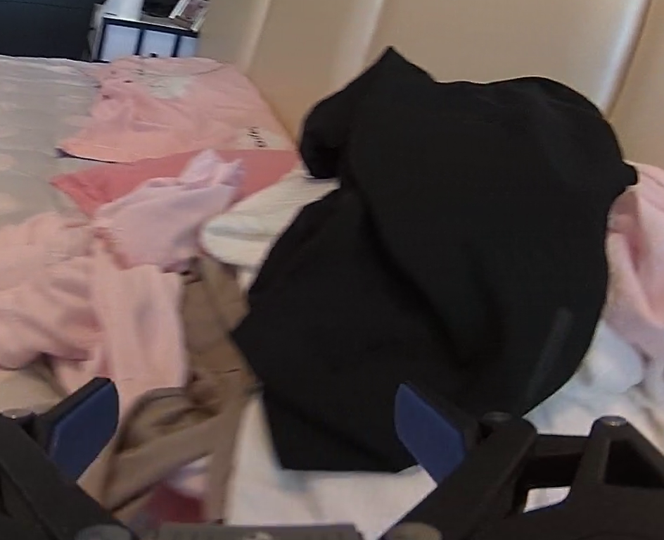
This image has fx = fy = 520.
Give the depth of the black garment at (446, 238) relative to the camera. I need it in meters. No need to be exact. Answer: Around 0.26m.
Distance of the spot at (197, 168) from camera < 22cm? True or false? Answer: False.
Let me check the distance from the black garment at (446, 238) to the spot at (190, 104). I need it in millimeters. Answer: Around 853mm.
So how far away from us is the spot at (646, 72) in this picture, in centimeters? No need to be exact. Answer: Around 47cm.
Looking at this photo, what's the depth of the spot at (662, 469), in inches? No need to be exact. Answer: Around 3in.
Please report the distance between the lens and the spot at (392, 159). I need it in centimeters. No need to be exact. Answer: Around 30cm.
